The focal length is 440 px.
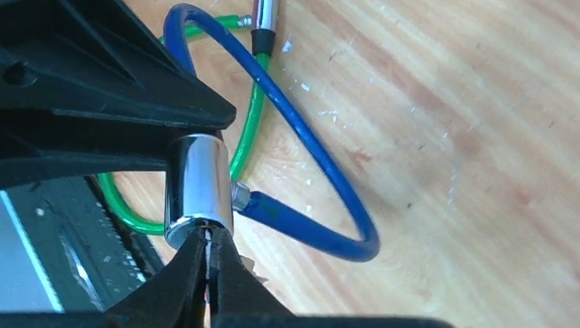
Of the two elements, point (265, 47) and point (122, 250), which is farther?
point (122, 250)

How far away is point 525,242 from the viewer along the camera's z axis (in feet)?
0.987

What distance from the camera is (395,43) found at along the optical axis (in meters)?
0.347

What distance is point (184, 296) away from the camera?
0.084m

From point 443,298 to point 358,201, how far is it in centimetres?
8.7

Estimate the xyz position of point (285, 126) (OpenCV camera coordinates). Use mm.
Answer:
(-5, -32, 375)

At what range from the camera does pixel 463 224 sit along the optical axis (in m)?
0.316

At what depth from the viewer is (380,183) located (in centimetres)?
34.0

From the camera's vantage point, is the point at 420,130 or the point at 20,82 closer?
the point at 20,82

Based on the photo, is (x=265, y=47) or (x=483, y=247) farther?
(x=265, y=47)

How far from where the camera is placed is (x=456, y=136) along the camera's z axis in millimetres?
324

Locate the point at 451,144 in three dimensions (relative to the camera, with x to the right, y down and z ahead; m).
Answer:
(0.112, -0.013, 0.324)

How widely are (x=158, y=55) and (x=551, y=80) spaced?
10.09 inches

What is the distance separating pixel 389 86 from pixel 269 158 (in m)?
0.112

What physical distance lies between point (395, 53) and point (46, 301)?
452mm

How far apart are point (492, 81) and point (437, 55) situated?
4.1cm

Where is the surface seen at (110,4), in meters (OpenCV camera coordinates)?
(-0.073, -0.065, 0.171)

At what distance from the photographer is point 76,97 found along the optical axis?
140 mm

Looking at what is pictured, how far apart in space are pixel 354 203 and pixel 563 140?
5.31 inches

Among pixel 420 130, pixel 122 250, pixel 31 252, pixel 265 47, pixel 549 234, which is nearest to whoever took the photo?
pixel 549 234

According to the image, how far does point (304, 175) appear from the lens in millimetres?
364

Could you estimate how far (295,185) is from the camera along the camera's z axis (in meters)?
0.366

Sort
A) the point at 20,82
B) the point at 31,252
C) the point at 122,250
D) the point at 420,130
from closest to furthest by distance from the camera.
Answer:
the point at 20,82 → the point at 420,130 → the point at 122,250 → the point at 31,252
